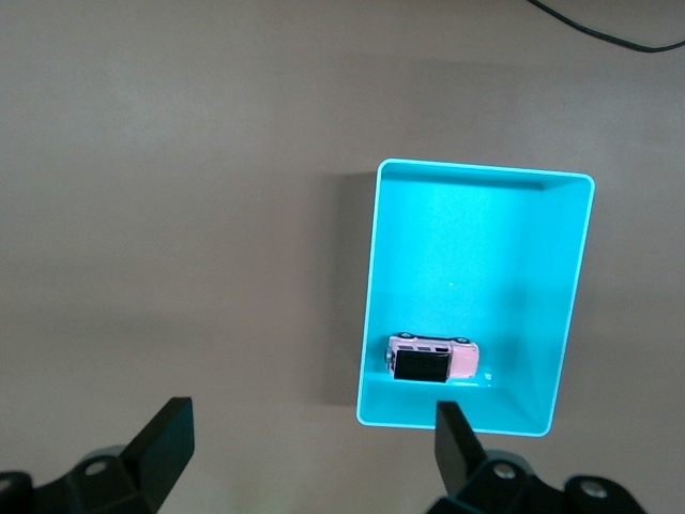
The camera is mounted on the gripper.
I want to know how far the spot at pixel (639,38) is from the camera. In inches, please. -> ~20.5 in
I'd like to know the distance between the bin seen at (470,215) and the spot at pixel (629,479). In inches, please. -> ~18.6 in
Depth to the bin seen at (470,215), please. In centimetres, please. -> ~55.9 cm
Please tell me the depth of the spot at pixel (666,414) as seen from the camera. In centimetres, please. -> ~60.2 cm
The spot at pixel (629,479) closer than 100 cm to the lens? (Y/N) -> Y
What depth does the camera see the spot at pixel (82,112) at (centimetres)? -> ~54.2 cm
